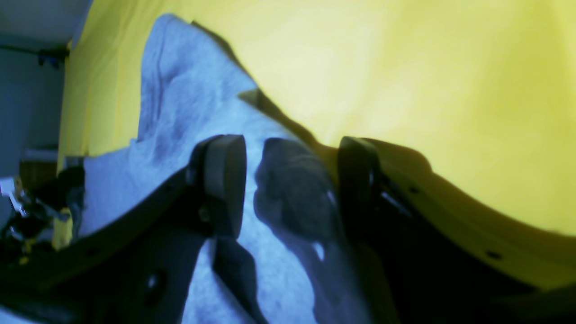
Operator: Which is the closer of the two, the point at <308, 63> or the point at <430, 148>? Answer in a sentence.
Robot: Pretty sure it's the point at <430, 148>.
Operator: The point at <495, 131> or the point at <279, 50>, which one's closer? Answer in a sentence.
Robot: The point at <495, 131> sits closer.
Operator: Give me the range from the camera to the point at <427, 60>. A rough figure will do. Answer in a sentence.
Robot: I'd estimate 10cm.
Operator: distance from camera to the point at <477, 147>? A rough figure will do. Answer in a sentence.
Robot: The point at <477, 147> sits about 9cm away.
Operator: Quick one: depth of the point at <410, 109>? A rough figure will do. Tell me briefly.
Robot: About 10cm.
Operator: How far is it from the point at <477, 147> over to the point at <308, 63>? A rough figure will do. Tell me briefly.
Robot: Roughly 9cm.
